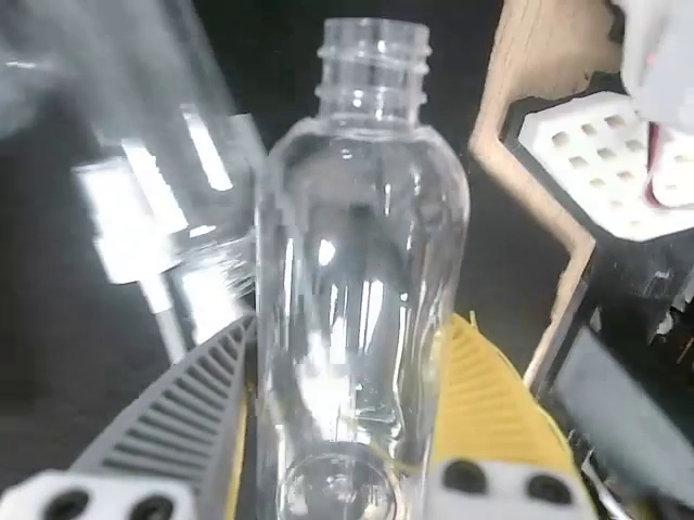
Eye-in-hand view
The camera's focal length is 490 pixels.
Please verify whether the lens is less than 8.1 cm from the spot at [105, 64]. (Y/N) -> N
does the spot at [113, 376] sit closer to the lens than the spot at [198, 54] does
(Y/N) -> N
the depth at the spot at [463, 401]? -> Estimated at 12.8 cm.
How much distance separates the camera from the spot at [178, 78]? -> Maybe 17.0 cm.
